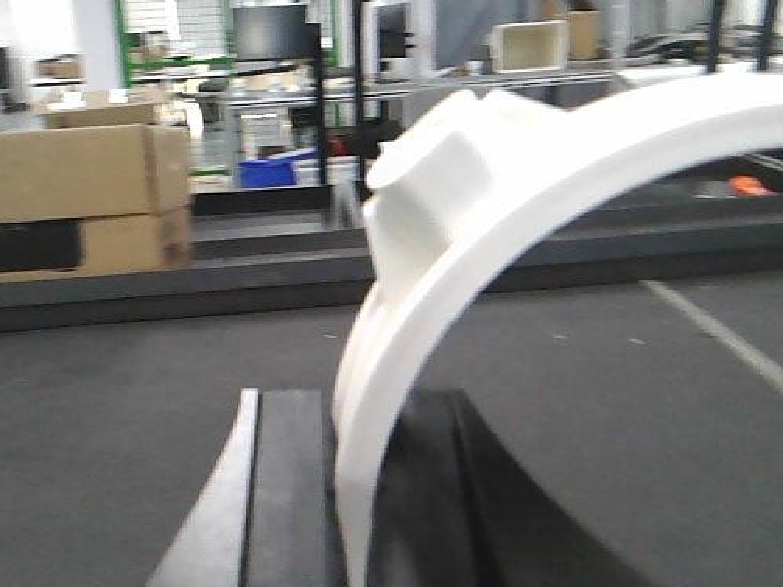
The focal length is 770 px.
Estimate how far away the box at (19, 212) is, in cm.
113.4
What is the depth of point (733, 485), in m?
0.683
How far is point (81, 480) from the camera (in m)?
0.755
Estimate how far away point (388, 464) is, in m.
0.091
